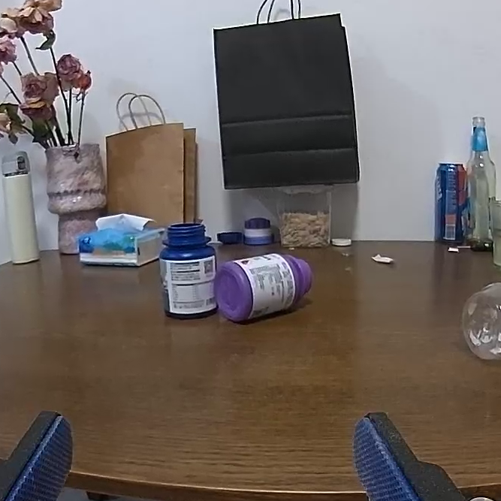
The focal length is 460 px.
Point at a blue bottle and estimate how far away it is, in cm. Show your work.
Position in the image: (188, 271)
Edges: (185, 223), (192, 318)
Apparent span = sqrt((192 - 185)**2 + (318 - 223)**2) = 95 px
Actual span ~ 10.2 cm
Depth = focal length * actual span / apparent span = 460 * 10.2 / 95 = 49.4 cm
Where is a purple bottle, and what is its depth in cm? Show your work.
Position in the image: (266, 288)
Edges: (215, 296), (311, 278)
Apparent span = sqrt((311 - 215)**2 + (296 - 278)**2) = 98 px
Actual span ~ 10.7 cm
Depth = focal length * actual span / apparent span = 460 * 10.7 / 98 = 50.2 cm
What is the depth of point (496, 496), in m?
0.197
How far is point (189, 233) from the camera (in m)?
0.494
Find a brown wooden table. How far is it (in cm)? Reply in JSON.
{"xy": [296, 414], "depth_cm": 29.7}
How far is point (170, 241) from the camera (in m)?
0.497
